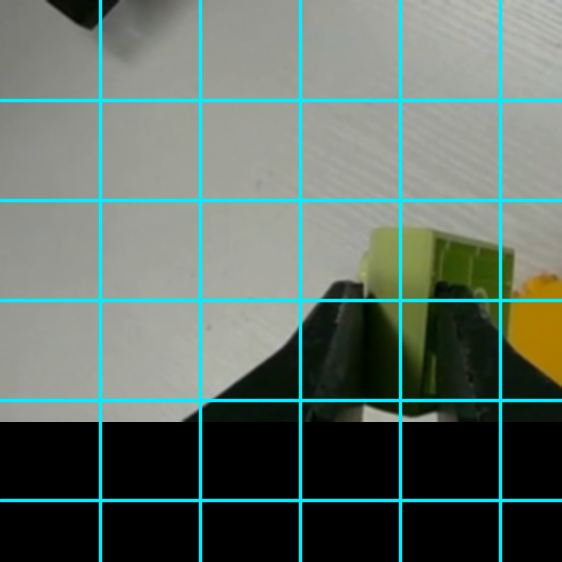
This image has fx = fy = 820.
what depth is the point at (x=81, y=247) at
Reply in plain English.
I'd say 417 millimetres.
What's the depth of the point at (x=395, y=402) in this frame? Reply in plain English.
Depth: 137 millimetres.
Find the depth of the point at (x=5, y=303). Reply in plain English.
441 millimetres.
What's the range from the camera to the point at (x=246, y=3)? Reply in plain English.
It's 379 millimetres away.
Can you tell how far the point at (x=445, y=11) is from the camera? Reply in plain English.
327 millimetres or so.
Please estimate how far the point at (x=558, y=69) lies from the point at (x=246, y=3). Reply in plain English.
Approximately 150 millimetres.
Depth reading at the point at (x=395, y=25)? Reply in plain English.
The point at (x=395, y=25) sits about 338 millimetres away.
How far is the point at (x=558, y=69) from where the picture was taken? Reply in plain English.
I'd say 301 millimetres.
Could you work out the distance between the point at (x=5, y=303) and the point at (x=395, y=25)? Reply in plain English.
Looks like 247 millimetres.
